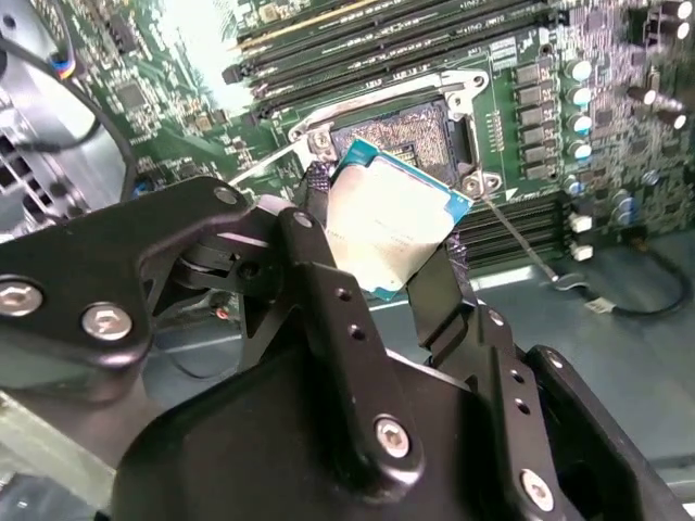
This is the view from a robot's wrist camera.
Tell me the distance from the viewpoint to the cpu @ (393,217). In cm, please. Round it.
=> 14cm
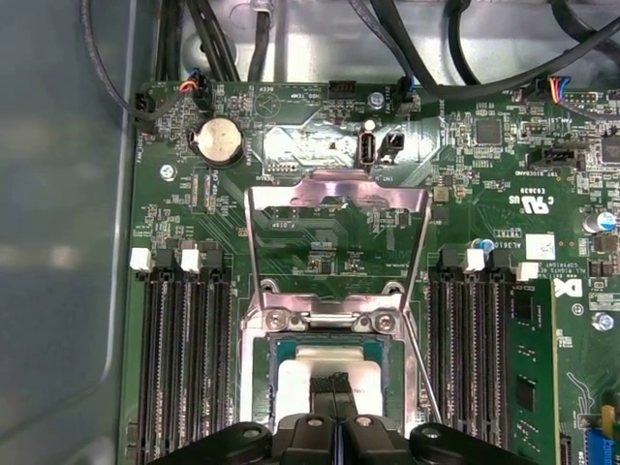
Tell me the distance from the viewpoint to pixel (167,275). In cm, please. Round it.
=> 16cm
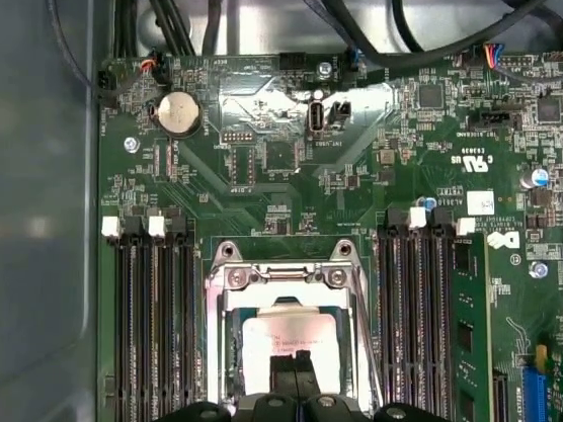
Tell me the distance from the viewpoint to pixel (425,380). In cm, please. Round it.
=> 19cm
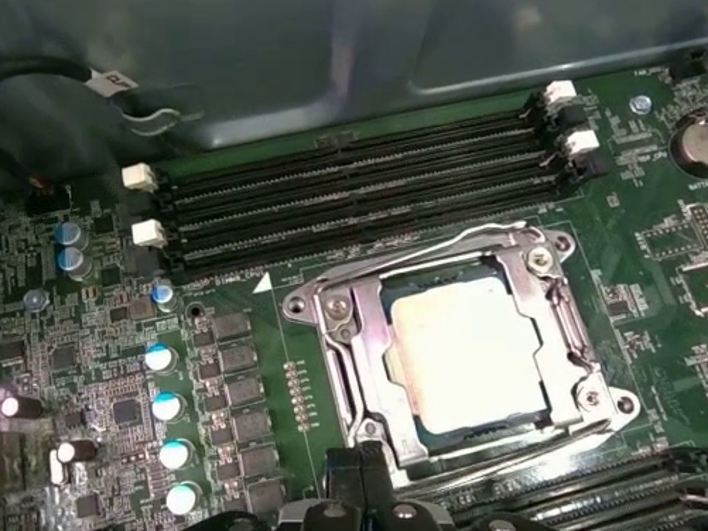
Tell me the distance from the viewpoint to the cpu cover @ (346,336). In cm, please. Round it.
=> 18cm
